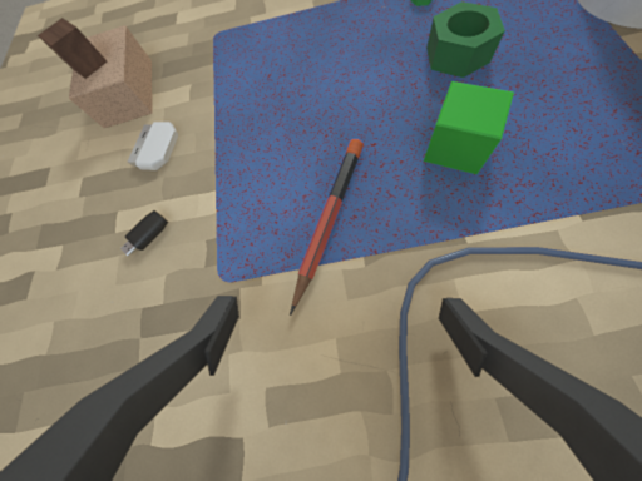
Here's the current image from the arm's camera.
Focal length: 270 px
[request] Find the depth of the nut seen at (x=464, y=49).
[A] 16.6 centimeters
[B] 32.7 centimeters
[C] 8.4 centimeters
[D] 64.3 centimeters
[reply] [A]
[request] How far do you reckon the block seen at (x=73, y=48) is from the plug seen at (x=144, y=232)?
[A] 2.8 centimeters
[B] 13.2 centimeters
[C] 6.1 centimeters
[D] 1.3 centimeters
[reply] [B]
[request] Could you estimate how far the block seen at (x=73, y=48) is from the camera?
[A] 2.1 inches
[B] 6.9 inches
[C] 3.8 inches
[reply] [B]
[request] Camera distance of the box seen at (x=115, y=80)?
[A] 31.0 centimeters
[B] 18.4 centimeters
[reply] [B]
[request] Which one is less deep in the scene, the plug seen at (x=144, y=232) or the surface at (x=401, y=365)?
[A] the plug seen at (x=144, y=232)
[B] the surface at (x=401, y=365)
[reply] [B]
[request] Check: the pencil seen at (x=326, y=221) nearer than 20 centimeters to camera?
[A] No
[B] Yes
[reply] [B]
